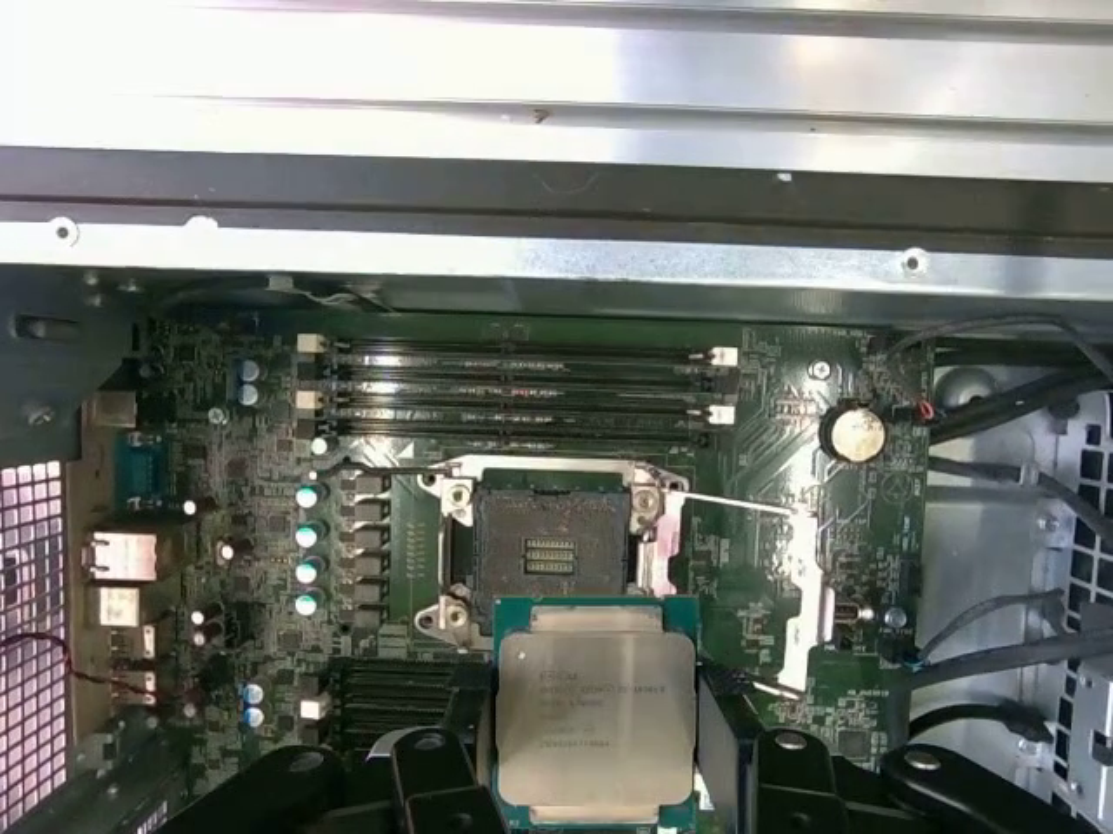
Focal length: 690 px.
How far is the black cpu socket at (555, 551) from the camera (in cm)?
26.5
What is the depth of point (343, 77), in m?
0.282
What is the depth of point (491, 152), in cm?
28.5
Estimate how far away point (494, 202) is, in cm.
11.0
